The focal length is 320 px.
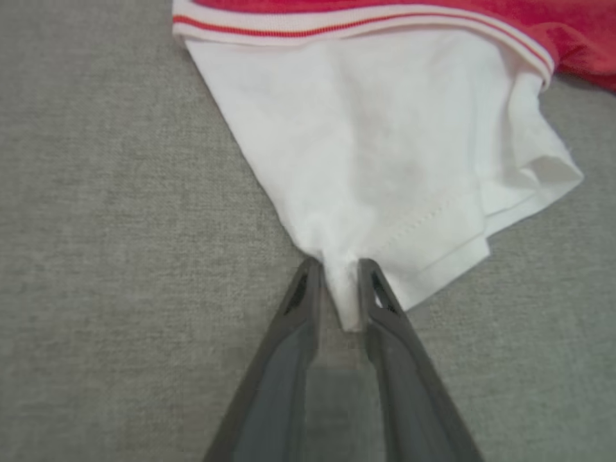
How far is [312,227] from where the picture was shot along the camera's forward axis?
96mm

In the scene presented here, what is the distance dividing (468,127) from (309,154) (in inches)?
2.02

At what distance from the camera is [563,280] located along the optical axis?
10.1cm

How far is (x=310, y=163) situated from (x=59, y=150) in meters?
0.08

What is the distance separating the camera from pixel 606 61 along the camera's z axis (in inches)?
4.91

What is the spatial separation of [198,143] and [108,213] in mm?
34

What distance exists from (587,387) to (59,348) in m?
0.15

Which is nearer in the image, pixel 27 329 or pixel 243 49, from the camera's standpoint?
pixel 27 329

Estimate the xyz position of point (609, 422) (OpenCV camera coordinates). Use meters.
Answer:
(0.096, 0.062, 0.089)

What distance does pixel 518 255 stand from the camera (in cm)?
10.3

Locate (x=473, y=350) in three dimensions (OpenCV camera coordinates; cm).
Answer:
(5.1, 3.7, 9.3)

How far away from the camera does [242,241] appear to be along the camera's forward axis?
0.10m

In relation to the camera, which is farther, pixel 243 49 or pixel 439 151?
pixel 243 49

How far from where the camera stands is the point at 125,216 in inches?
3.87

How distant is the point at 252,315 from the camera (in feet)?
0.30

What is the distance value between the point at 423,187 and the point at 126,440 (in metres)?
0.10

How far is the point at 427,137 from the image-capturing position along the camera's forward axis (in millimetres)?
94

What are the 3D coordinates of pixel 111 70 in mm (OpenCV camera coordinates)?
(-70, -57, 119)

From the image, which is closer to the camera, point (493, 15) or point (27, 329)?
point (27, 329)

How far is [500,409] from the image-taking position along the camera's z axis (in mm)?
89

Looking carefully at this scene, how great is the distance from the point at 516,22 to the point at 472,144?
68mm
